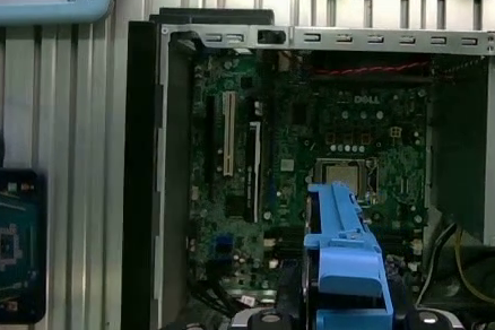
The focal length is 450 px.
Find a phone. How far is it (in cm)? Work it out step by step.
Position in the image: (8, 198)
Edge pixels: (5, 324), (7, 169)
Size in the image = sqrt((7 - 5)^2 + (324 - 169)^2) = 155 px
Physical size: about 16.5 cm
Distance = focal length * physical size / size in the image = 450 * 16.5 / 155 = 47.9 cm
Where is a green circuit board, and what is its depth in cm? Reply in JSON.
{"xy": [276, 130], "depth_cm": 46.5}
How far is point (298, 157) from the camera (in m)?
0.465
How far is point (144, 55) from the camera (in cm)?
30.9
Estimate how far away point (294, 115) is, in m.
0.465
